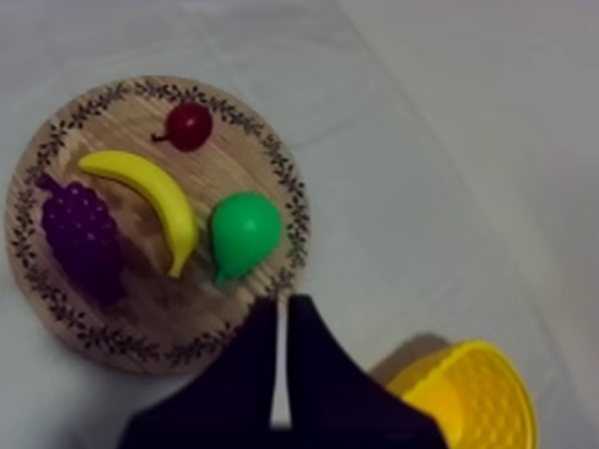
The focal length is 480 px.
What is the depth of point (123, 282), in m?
0.421
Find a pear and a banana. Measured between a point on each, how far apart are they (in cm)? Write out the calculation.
Pear: pixel (243, 232), depth ≈ 42.2 cm
Banana: pixel (171, 205), depth ≈ 42.8 cm
Gap across the image ≈ 7.2 cm
Depth gap = 42.8 - 42.2 = 0.6 cm
Distance = √(gap across the image² + depth gap²) = √(7.2² + 0.6²) = 7.2 cm
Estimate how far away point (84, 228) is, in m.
0.380
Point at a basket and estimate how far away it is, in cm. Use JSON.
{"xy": [478, 399], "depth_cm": 49.0}
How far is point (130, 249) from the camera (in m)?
0.433
